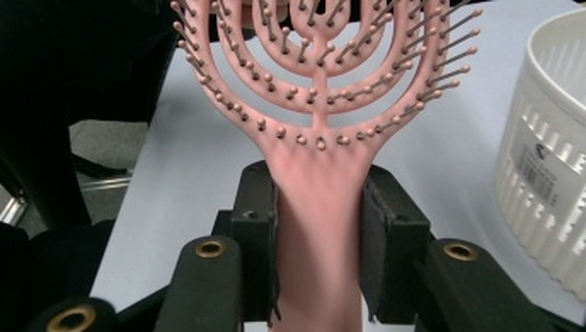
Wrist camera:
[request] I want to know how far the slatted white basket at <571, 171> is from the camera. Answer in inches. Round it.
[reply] about 7 in
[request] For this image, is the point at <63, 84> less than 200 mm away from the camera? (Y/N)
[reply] N
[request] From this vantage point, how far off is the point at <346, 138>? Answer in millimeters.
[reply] about 72 mm
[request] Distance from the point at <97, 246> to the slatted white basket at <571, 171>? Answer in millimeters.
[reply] about 340 mm
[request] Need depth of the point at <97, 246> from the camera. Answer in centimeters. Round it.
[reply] about 32 cm
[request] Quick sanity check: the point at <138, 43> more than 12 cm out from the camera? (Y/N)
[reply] Y
